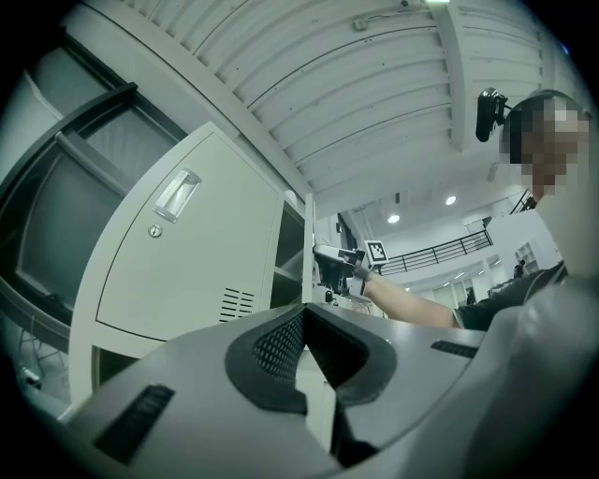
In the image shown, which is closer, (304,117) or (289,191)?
(289,191)

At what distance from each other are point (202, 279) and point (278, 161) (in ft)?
4.521

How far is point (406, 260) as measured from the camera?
5399 mm

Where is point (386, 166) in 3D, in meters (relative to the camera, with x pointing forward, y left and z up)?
(1.392, -0.999, 0.841)

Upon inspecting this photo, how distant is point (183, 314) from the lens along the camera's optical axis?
0.157 m

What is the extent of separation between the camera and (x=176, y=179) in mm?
192

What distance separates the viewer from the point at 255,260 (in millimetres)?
308

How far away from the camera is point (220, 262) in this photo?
0.771 feet

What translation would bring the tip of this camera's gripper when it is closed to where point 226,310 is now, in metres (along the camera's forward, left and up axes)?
(0.106, 0.138, -0.071)

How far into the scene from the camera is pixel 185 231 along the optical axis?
0.195 m

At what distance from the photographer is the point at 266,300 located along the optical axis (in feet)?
0.976

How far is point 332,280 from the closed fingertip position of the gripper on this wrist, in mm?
263

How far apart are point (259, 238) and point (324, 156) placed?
1439 millimetres

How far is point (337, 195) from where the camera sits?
1.646 metres

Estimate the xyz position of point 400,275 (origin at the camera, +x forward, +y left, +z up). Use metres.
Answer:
(5.405, -4.428, -1.616)

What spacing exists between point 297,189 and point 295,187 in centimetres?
3.5

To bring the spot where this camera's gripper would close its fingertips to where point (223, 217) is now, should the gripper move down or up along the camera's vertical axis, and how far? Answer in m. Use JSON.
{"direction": "up", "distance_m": 0.097}

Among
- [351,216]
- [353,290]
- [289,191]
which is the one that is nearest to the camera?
[353,290]

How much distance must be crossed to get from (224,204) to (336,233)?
251.5 centimetres

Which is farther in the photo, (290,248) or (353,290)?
(290,248)

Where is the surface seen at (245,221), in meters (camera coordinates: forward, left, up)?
(0.311, 0.125, 0.041)

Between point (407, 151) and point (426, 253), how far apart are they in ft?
19.444

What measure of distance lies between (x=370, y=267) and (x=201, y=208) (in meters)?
0.377

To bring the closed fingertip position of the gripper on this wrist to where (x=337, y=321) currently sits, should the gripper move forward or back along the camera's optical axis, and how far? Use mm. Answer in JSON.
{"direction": "back", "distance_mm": 34}

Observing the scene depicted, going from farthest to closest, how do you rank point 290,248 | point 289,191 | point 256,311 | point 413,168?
point 413,168
point 290,248
point 289,191
point 256,311

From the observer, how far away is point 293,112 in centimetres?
101.9

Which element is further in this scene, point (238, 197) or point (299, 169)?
point (299, 169)
